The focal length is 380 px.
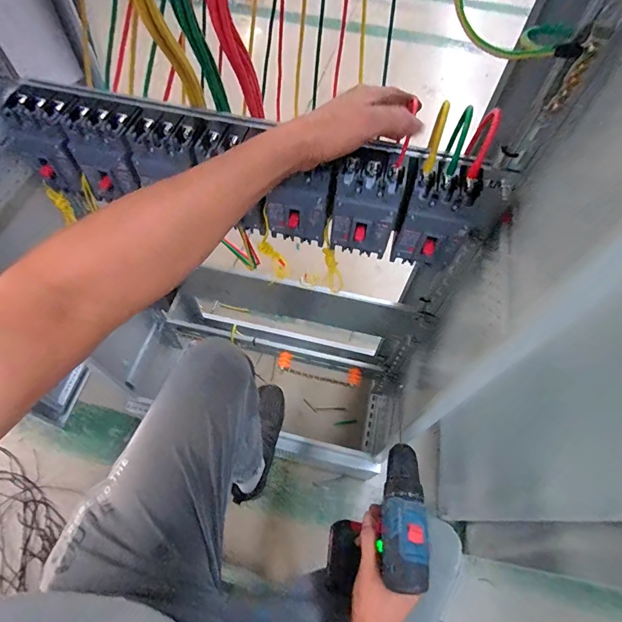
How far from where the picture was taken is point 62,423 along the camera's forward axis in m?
1.16

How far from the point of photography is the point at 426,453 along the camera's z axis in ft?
3.66

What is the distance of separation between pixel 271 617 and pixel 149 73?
2.409ft

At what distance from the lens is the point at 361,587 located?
43.2cm

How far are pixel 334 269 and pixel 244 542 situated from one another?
0.92 meters

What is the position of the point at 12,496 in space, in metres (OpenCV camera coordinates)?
(-0.836, 0.519, 1.063)

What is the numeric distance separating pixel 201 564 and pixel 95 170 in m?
0.52

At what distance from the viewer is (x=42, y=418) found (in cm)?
113.7

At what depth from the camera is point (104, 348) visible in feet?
3.93

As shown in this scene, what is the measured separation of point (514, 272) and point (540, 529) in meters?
0.53

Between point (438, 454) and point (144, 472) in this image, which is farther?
point (438, 454)

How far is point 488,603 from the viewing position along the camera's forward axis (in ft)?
3.32

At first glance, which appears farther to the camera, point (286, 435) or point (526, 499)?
point (286, 435)

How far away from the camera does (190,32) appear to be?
0.37 m

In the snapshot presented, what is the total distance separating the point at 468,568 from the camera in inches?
41.68

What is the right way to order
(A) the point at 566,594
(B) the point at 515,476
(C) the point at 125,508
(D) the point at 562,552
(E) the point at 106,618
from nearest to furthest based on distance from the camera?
(E) the point at 106,618
(C) the point at 125,508
(D) the point at 562,552
(B) the point at 515,476
(A) the point at 566,594

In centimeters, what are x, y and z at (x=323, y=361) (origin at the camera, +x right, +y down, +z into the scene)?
(3.4, 13.9, 104.5)

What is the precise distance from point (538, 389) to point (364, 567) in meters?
0.55

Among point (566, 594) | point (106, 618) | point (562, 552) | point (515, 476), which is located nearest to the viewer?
point (106, 618)

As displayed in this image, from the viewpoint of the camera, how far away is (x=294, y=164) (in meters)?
0.36

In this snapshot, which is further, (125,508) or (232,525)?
(232,525)

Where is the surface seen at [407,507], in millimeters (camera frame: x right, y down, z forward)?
(108, 220, 425)

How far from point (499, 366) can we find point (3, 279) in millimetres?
917
